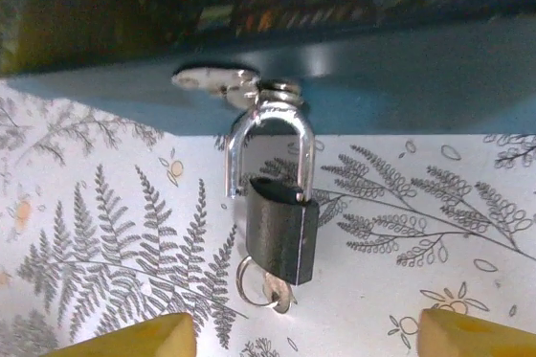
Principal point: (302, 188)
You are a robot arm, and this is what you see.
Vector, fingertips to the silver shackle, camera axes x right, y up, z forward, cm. -1.3, 5.4, 6.0
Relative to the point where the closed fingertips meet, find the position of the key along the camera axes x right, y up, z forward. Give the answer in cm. -1.0, -0.4, 4.9
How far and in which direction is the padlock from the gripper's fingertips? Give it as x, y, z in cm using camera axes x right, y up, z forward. -0.7, 2.2, 1.5
